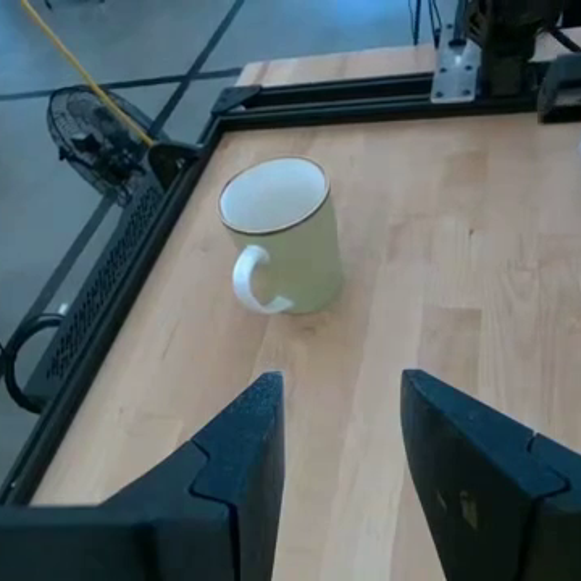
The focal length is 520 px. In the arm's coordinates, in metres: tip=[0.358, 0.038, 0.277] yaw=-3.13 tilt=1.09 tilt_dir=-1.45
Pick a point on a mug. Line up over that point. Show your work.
Mug: at (276, 202)
Going straight down, the gripper lands: below the image
Offset right in the image ≈ -0.056 m
Offset up in the image ≈ 0.277 m
Image right, in the arm's axes = (cos(yaw), sin(yaw)) = (cos(-3.13), sin(-3.13)) = (-1.000, -0.012)
Image up, in the arm's axes = (-sin(yaw), cos(yaw)) = (0.012, -1.000)
Move = offset right * image right + offset up * image up = -0.056 * (-1.000, -0.012) + 0.277 * (0.012, -1.000) = (0.059, -0.276) m
Target = tip + move = (0.358, 0.038) + (0.059, -0.276) = (0.417, -0.238) m
Distance to move = sqrt(0.059^2 + (-0.276)^2) = 0.282 m
Lined up already (within 0.02 m)? 0.282 >= 0.02, so no
